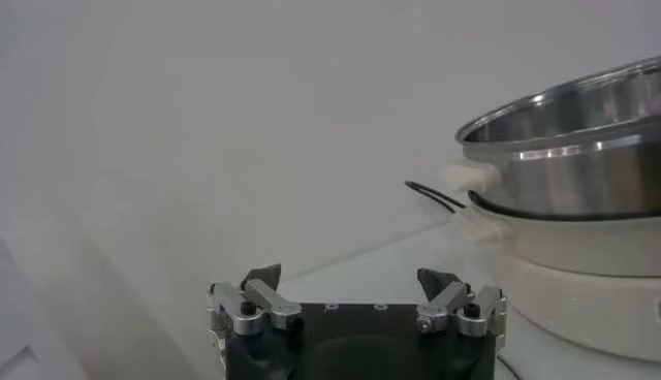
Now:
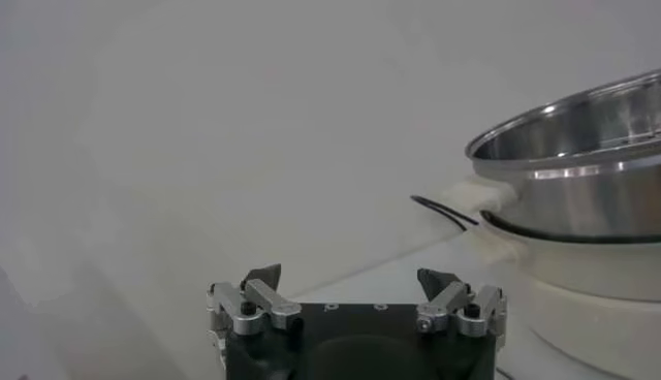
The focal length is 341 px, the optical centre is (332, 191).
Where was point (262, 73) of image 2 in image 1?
[257, 56]
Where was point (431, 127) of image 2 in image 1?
[423, 114]
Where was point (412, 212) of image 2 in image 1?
[403, 198]
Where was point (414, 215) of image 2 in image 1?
[405, 201]
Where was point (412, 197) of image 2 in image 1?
[404, 183]
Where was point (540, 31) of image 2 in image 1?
[534, 21]
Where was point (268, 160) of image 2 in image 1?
[261, 144]
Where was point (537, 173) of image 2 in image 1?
[522, 155]
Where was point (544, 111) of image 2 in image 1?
[534, 99]
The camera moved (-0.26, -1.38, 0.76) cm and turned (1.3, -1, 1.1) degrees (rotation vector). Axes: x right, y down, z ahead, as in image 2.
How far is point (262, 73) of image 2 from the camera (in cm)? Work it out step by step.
Same point in image 1: (257, 56)
Lens distortion: small
Corrected for the turn = (257, 56) rotated by (-1.3, 1, -1.1) degrees = (261, 67)
Shift in y = 67 - 73 = -6 px, too small to triangulate
Depth by eye ≈ 59.9 cm
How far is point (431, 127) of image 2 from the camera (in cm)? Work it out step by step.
Same point in image 1: (423, 114)
Lens distortion: small
Corrected for the turn = (423, 114) rotated by (-1.3, 1, -1.1) degrees = (428, 120)
Shift in y = 120 - 127 = -7 px, too small to triangulate
Depth by eye ≈ 65.1 cm
